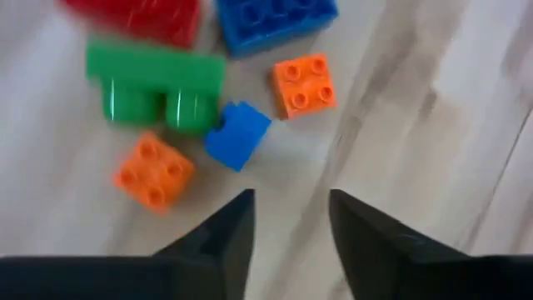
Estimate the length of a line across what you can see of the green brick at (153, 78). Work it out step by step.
True span ≈ 4.1 cm
Edge pixels: (146, 125), (158, 47)
Span in the image = √((158 - 146)² + (125 - 47)²) = 79 px
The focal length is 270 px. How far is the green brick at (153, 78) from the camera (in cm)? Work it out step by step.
Depth = focal length · true span / span in the image = 270 · 4.1 / 79 = 14.0 cm
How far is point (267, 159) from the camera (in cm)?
17.1
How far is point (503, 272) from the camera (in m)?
0.035
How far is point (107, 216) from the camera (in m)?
0.154
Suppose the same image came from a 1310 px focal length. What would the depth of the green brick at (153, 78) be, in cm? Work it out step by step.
Depth = focal length · true span / span in the image = 1310 · 4.1 / 79 = 68.0 cm
